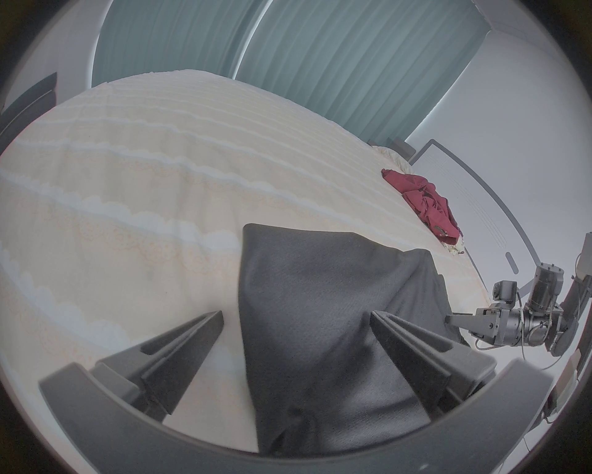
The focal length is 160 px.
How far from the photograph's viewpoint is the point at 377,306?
0.115m

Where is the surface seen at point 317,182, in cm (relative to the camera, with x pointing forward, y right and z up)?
(22.8, 3.3, 8.1)

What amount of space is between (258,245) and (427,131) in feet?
6.582

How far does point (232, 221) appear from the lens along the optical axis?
0.120m

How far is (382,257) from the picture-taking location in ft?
0.521

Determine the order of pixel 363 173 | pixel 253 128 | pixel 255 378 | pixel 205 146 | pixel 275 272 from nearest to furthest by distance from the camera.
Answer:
pixel 255 378 < pixel 275 272 < pixel 205 146 < pixel 253 128 < pixel 363 173

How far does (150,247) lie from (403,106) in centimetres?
204.0

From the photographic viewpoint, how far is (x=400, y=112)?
1.175 m

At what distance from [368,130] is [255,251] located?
1.836 m

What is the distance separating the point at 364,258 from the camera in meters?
0.145

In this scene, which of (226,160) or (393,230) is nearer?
(226,160)

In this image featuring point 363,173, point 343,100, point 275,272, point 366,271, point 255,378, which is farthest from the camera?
point 343,100

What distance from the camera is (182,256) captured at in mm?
86

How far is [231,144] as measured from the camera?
18.7 centimetres

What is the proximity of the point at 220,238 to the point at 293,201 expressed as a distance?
0.299 feet

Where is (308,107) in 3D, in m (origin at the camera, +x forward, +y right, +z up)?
(1.143, 0.112, 1.119)

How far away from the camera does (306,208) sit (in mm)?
174

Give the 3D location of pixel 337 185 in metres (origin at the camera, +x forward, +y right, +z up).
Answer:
(0.256, 0.071, 0.085)

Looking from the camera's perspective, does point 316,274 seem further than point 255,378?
Yes

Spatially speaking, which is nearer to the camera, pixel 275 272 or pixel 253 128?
pixel 275 272

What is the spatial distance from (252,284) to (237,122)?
297 millimetres

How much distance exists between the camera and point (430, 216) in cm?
41.4

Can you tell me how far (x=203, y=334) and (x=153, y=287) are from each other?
1.55 inches
